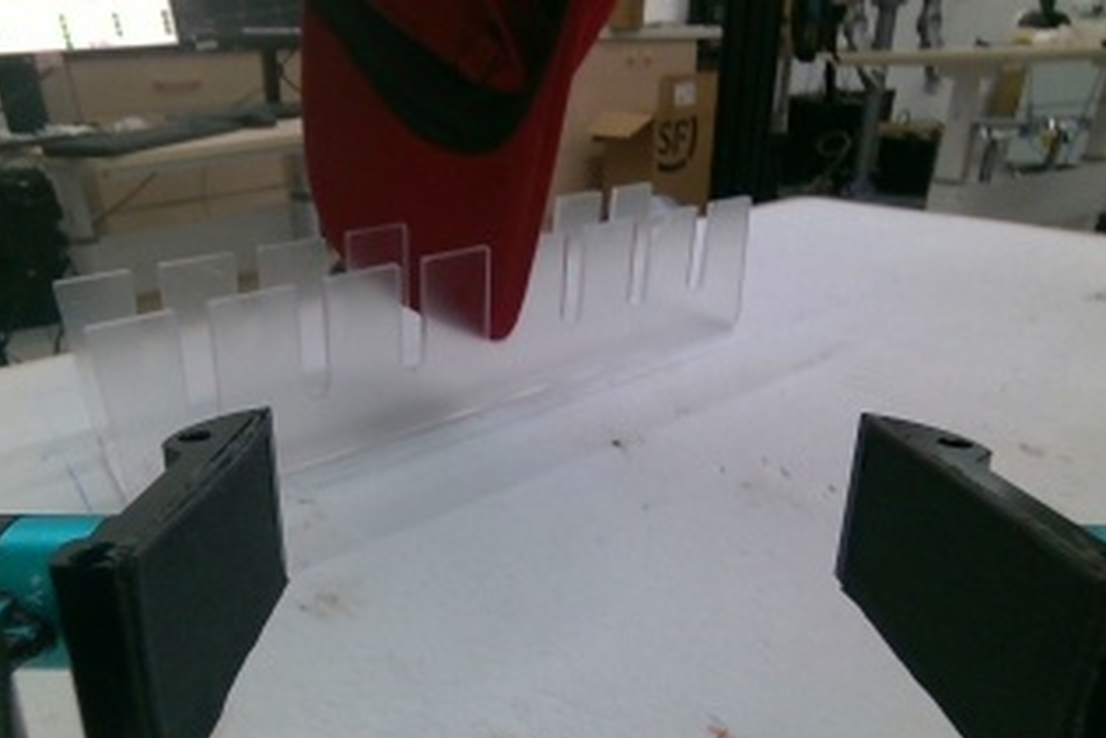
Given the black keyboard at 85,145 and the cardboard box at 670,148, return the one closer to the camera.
black keyboard

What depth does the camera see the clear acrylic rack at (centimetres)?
27.1

